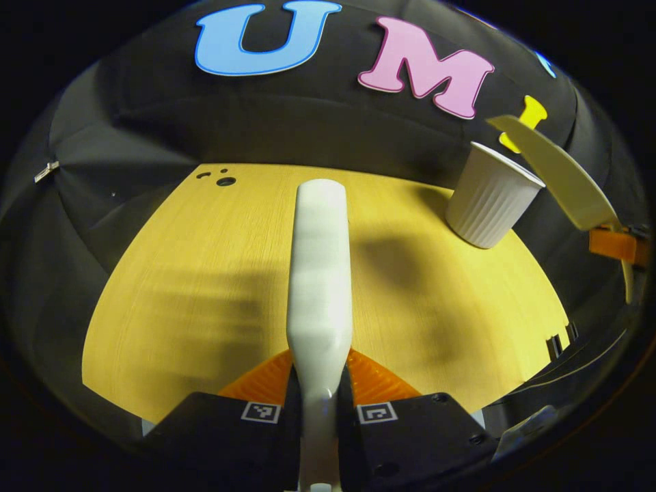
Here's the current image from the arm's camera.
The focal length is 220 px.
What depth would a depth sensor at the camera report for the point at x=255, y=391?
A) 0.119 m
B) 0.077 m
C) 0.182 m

B

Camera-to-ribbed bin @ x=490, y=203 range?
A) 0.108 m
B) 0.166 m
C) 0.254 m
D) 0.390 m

D

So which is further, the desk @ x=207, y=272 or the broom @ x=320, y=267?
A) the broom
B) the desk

B

